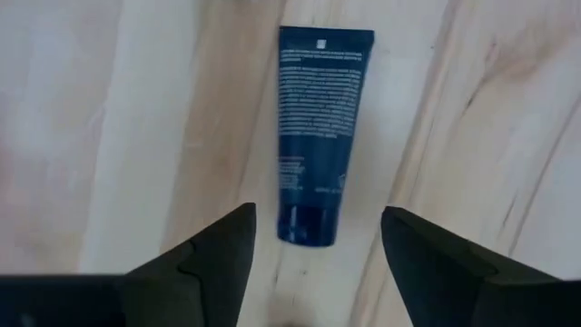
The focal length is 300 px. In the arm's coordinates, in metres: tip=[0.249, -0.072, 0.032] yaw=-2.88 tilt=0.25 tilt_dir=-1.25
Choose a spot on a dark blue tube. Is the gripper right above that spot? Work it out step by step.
Dark blue tube: pixel (312, 134)
Spot straight below the gripper: (316, 202)
Error right in the image ≈ -0.001 m
Error up in the image ≈ 0.029 m
Image right, in the arm's axes = (cos(yaw), sin(yaw)) = (cos(-2.88), sin(-2.88)) = (-0.966, -0.259)
Image up, in the arm's axes = (-sin(yaw), cos(yaw)) = (0.259, -0.966)
Move = error right × image right + error up × image up = -0.001 × (-0.966, -0.259) + 0.029 × (0.259, -0.966) = (0.008, -0.028) m
Goal = tip + move = (0.249, -0.072) + (0.008, -0.028) = (0.257, -0.100) m
Distance to move = √(0.008² + (-0.028)²) = 0.029 m
Lined up (within 0.02 m)? 0.029 ≥ 0.02, so no
